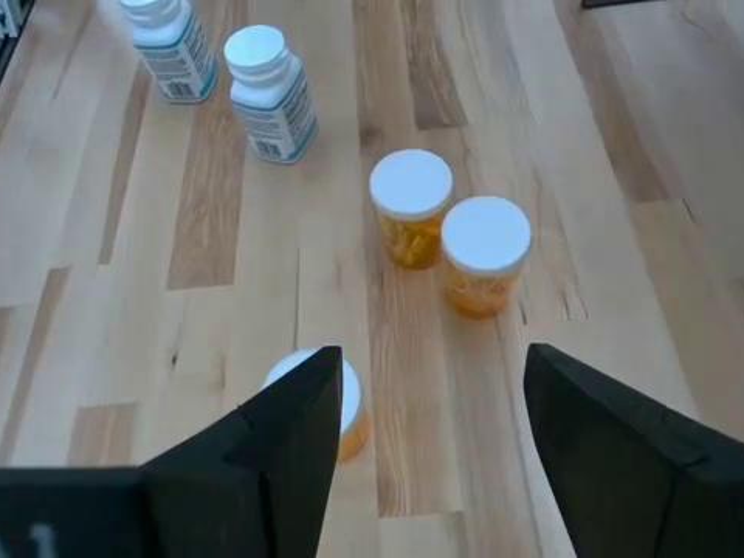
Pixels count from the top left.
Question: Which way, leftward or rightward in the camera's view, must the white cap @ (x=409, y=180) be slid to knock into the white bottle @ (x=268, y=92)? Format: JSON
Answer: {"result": "leftward"}

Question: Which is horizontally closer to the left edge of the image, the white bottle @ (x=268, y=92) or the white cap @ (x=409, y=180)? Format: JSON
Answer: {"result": "the white bottle"}

